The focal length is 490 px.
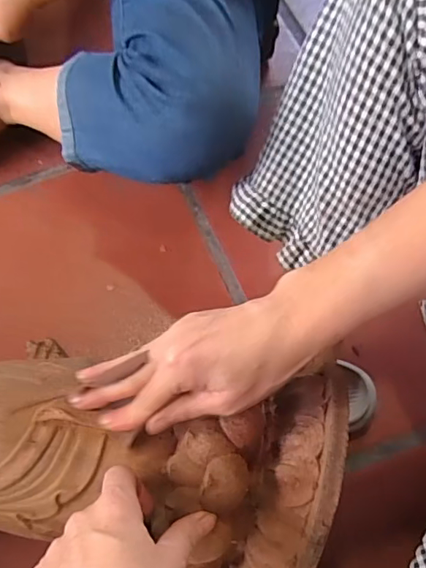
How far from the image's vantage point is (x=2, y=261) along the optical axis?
63.9cm

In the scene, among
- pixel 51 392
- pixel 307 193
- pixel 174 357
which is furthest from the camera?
pixel 307 193

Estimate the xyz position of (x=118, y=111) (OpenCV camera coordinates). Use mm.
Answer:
(-84, -141, 483)

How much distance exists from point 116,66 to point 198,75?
0.310ft

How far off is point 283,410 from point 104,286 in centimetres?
34.0

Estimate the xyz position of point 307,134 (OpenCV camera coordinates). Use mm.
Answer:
(82, -120, 474)

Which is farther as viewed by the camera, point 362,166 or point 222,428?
point 362,166

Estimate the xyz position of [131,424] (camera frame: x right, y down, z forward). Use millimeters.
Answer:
(-56, 99, 323)

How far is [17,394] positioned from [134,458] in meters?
0.094

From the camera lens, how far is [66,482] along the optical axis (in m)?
0.327

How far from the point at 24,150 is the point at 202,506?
59.0cm

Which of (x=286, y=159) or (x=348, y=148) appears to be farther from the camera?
(x=286, y=159)

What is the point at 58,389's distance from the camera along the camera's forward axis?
1.133ft

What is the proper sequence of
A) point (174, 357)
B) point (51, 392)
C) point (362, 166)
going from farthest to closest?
point (362, 166)
point (51, 392)
point (174, 357)

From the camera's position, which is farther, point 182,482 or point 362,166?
point 362,166

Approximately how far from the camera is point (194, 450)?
311 millimetres

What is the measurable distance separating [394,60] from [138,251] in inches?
14.45

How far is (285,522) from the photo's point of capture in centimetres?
30.9

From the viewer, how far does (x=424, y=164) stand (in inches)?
16.54

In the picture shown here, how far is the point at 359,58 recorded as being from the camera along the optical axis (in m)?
0.408

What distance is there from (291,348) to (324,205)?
0.190 m

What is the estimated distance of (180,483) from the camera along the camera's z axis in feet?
1.002

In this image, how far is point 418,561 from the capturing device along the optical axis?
1.025 feet
